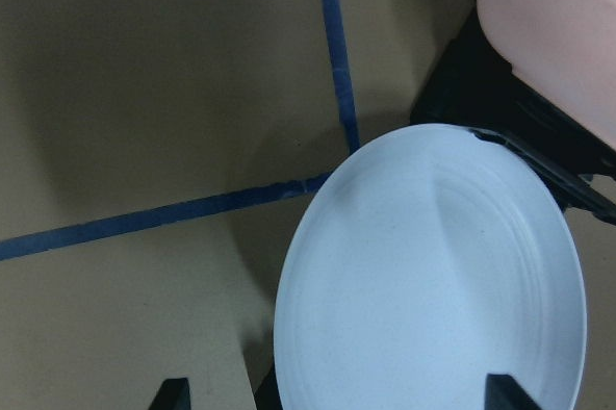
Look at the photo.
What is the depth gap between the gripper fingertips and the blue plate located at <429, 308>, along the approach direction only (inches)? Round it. 4 in
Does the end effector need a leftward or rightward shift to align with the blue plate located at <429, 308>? right
